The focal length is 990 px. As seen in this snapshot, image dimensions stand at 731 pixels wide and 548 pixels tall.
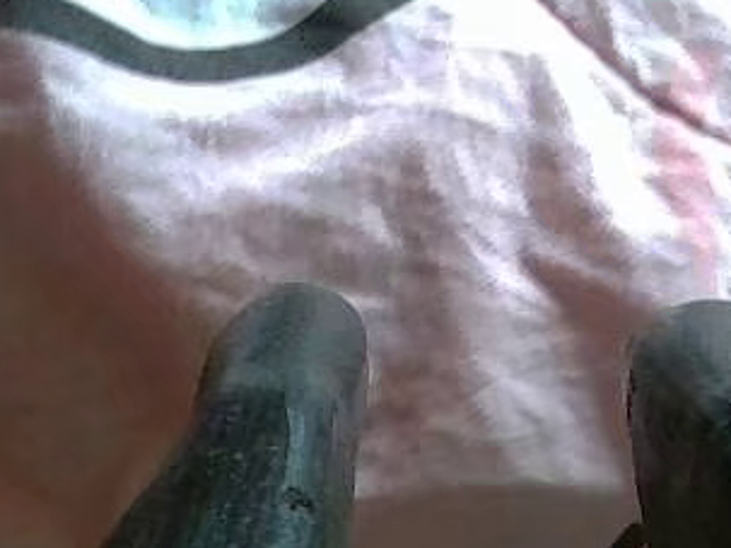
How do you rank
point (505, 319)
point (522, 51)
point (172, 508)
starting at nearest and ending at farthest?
point (172, 508) → point (505, 319) → point (522, 51)

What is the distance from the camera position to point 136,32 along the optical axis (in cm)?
19.3

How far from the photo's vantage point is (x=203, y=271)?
0.584 feet

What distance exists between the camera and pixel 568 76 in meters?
0.199

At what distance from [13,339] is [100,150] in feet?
0.128

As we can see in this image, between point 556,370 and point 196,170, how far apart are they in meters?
0.076

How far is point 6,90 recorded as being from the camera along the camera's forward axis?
0.607ft

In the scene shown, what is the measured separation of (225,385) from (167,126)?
0.115m

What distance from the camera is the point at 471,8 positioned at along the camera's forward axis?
0.206m

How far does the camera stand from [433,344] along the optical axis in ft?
0.581

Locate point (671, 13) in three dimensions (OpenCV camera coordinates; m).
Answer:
(0.067, -0.057, 0.209)

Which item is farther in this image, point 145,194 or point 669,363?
point 145,194

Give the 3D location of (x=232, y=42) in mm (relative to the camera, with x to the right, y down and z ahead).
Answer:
(-27, -46, 196)

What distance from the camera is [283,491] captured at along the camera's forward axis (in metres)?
0.065

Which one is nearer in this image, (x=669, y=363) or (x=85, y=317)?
(x=669, y=363)

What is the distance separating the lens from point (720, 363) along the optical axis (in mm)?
82

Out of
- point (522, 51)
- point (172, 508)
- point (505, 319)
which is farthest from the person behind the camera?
point (522, 51)

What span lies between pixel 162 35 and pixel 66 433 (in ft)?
0.261

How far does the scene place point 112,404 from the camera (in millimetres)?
185

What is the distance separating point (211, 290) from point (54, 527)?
0.060 meters

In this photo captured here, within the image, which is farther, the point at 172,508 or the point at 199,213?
the point at 199,213

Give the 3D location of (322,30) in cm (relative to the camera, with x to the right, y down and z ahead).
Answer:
(-0.9, -5.0, 19.9)
